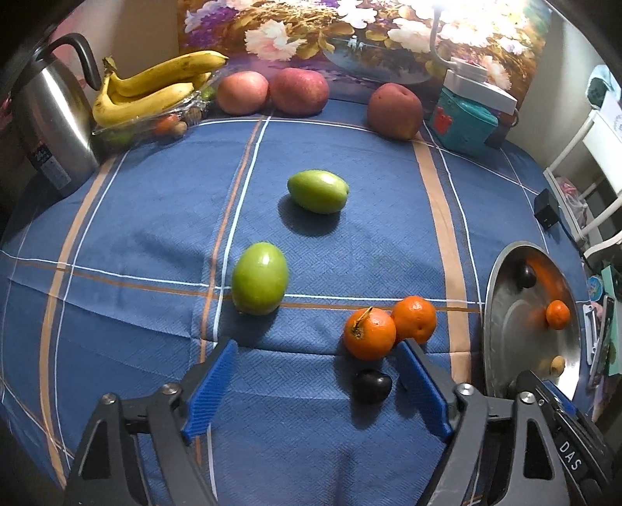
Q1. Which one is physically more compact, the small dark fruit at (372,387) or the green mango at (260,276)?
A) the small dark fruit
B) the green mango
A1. A

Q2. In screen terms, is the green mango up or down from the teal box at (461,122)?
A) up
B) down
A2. B

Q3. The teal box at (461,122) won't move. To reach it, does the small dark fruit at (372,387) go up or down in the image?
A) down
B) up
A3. B

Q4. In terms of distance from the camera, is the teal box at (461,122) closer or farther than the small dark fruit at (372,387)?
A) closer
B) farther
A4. B

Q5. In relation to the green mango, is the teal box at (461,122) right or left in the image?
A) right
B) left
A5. A

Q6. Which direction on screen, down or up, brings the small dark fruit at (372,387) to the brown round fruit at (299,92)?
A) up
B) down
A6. A

